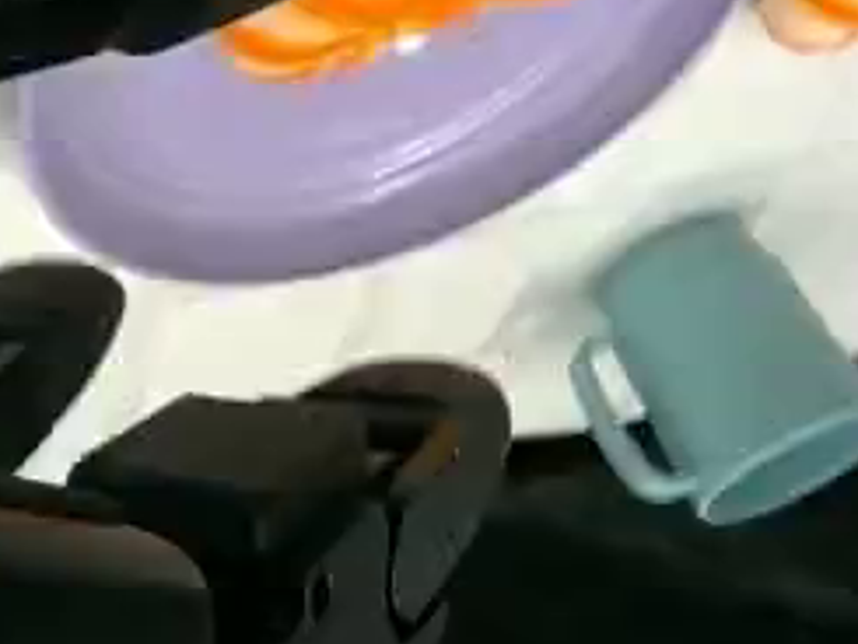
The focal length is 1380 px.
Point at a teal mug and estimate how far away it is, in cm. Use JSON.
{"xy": [761, 407], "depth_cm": 47.6}
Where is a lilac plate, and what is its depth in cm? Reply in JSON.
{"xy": [183, 166], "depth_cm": 36.3}
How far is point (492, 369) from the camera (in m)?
0.563
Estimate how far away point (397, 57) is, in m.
0.369
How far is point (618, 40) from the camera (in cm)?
38.2
